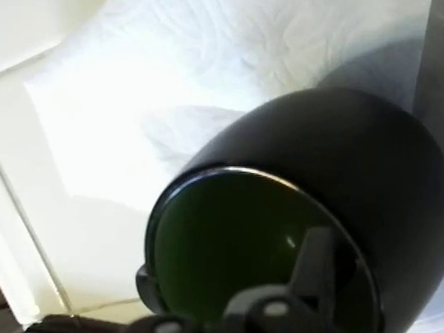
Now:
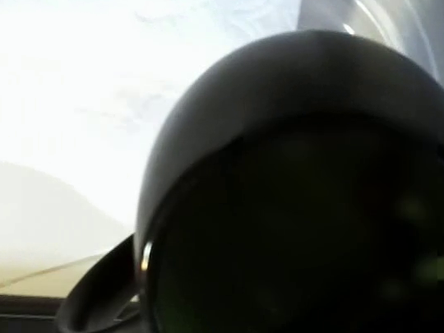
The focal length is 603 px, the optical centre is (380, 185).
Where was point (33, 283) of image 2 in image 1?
[118, 310]
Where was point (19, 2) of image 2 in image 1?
[107, 49]
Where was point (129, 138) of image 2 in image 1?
hidden
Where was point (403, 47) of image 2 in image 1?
out of view
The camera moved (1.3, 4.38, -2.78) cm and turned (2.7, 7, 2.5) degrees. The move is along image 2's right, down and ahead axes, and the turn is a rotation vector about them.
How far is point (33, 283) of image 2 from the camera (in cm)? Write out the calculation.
Match in image 1: (118, 310)
Lens distortion: small
Corrected for the turn = (118, 310) rotated by (-2.7, -7, -2.5) degrees = (28, 363)
Shift in y = 363 − 283 = 80 px
Pixels from centre = 363 − 185 = 178 px
Depth = (focal length × move down − pixels from centre × move ahead) ÷ shift = (603 × 4.38 − 178 × (-2.78)) ÷ 80 = (2641.14 − (-494.84)) ÷ 80 = 3135.98 ÷ 80 = 39.2 cm
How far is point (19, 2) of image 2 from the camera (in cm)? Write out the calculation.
Match in image 1: (107, 49)
Lens distortion: small
Corrected for the turn = (107, 49) rotated by (-2.7, -7, -2.5) degrees = (10, 85)
Shift in y = 85 − 2 = 83 px
Pixels from centre = 85 − 185 = -100 px
Depth = (focal length × move down − pixels from centre × move ahead) ÷ shift = (603 × 4.38 − (-100) × (-2.78)) ÷ 83 = (2641.14 − 278) ÷ 83 = 2363.14 ÷ 83 = 28.5 cm
